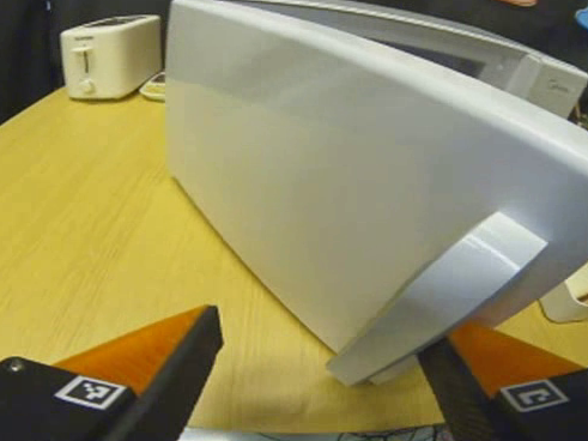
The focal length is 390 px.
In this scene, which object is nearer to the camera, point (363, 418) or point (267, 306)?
point (363, 418)

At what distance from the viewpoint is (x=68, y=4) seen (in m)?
0.608

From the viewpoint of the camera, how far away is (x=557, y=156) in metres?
0.085

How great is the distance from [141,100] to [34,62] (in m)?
0.378

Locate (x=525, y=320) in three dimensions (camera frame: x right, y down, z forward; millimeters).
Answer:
(222, 118, 314)

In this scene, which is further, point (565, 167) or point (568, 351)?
point (568, 351)

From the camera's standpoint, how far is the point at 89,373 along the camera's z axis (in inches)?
3.70

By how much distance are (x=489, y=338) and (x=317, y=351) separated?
0.530ft

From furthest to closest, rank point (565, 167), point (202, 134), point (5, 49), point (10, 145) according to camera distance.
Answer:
point (5, 49) → point (10, 145) → point (202, 134) → point (565, 167)

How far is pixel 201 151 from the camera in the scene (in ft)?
0.947

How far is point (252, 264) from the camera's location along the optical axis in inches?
11.55

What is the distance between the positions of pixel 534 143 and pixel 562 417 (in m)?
0.083

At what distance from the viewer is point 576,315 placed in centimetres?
29.3

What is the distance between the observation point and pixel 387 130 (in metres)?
0.131

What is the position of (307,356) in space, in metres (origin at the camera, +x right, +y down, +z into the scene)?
(0.008, 0.110, 0.256)

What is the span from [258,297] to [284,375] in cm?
7.7

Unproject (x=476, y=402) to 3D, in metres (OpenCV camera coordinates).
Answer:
(0.048, 0.058, 0.085)

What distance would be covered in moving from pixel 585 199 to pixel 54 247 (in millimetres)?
372

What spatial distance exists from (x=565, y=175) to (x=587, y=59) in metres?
0.967

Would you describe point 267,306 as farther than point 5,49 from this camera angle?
No

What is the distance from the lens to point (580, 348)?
27.9 cm

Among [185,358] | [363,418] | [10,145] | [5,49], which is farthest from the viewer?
[5,49]

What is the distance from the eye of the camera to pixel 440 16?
66.7cm
